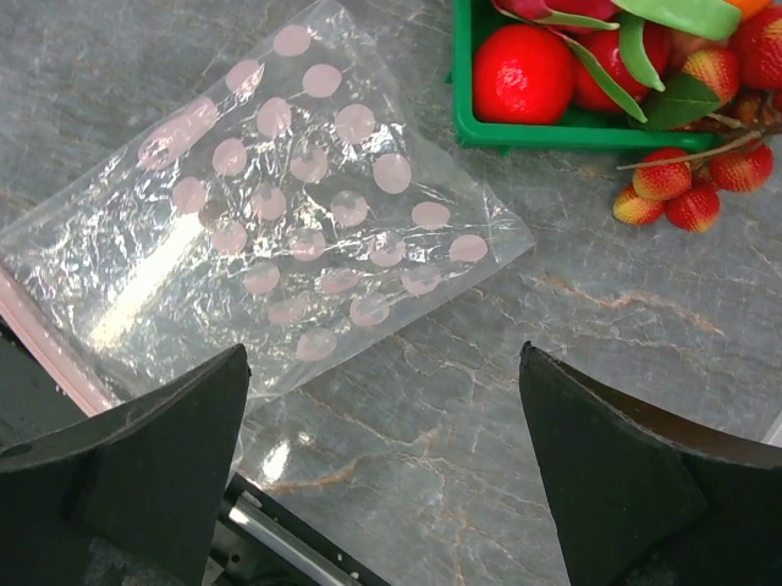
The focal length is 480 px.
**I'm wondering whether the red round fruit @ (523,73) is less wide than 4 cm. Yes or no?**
No.

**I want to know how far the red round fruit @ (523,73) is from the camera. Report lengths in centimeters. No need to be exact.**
32

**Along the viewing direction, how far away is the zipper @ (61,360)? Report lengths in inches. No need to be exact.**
13

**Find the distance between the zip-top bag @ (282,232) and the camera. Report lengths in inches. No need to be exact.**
13

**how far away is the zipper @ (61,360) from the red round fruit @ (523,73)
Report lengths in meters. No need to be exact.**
0.38

